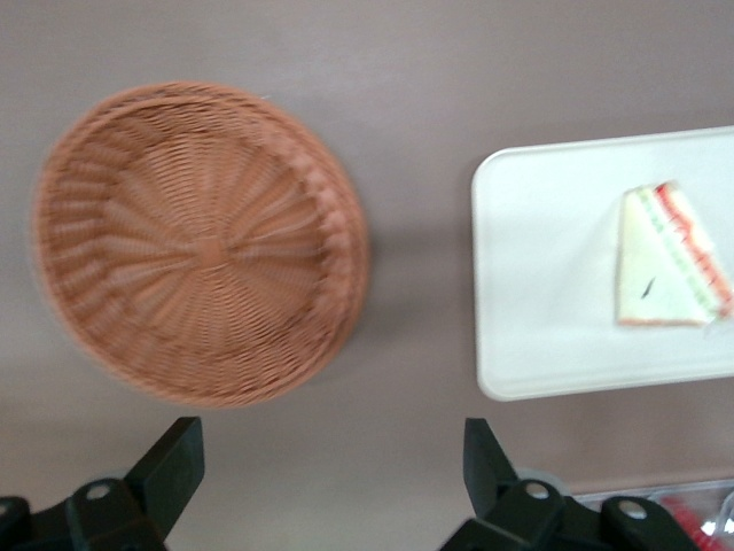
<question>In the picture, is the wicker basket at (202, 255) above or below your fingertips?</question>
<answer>above</answer>
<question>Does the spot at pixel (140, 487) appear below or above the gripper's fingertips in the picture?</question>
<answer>below</answer>
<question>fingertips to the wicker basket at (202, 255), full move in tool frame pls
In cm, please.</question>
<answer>left by 15.0 centimetres; up by 3.2 centimetres; forward by 28.0 centimetres</answer>
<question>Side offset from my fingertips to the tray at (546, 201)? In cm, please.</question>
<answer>right by 19.0 centimetres</answer>
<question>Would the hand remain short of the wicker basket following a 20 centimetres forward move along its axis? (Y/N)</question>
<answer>Y</answer>
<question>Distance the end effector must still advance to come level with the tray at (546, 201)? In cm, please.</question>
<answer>about 29.6 centimetres</answer>
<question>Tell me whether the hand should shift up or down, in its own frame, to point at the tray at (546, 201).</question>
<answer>up</answer>
